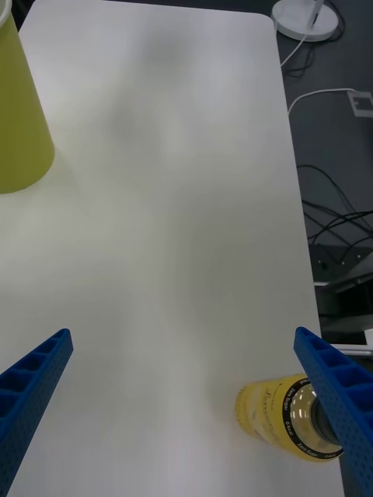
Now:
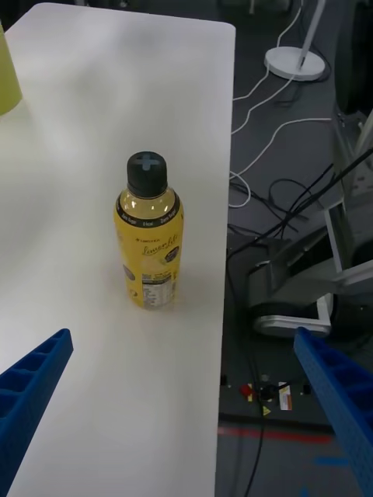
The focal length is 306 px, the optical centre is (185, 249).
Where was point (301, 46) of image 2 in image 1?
out of view
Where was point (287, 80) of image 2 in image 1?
[298, 41]
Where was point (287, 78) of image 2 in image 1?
[298, 39]
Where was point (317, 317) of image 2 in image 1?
[365, 343]
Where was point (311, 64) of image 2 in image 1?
[324, 21]
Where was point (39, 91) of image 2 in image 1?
[72, 138]
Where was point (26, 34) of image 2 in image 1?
[36, 51]
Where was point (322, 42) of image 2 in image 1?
out of view
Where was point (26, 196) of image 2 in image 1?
[95, 296]
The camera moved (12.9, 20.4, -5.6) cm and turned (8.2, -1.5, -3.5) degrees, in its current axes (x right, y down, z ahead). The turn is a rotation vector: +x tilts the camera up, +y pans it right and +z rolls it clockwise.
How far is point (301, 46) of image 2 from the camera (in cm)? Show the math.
Match in image 1: out of view, so can't triangulate
Estimated depth ~ 254.9 cm
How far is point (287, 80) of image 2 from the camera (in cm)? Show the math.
Match in image 1: (298, 41)
Lens distortion: small
With the camera's turn undone = (298, 41) rotated by (-8.2, 1.5, 3.5) degrees = (308, 105)
Parallax in y = 105 - 80 = 25 px
Pixels from centre = 105 - 249 = -144 px
Depth = (focal length * move down - pixels from centre * move ahead) / parallax = (306 * 20.4 - (-144) * (-5.6)) / 25 = (6242.4 - 806.4) / 25 = 5436 / 25 = 217.4 cm
